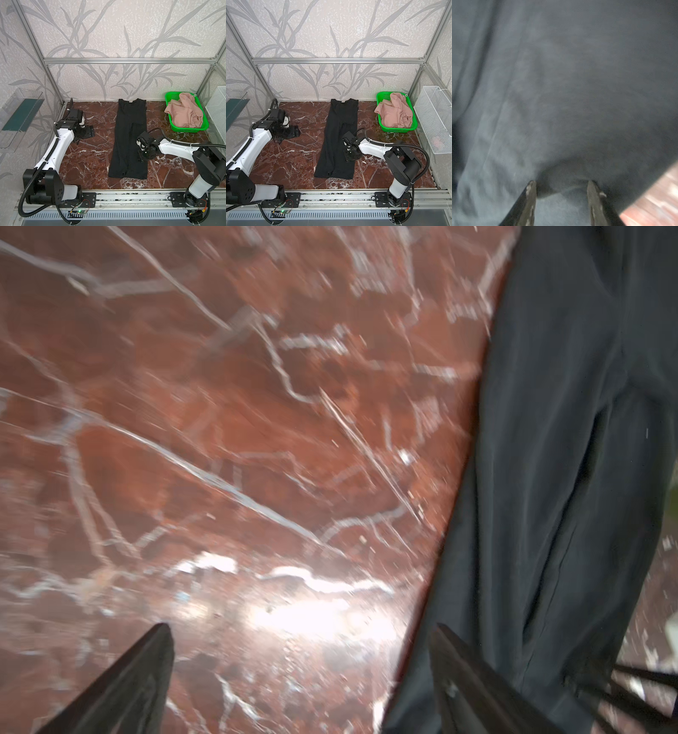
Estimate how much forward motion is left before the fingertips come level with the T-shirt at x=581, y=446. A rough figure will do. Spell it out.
twenty centimetres
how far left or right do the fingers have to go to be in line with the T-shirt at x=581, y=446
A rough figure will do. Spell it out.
right: twenty-eight centimetres
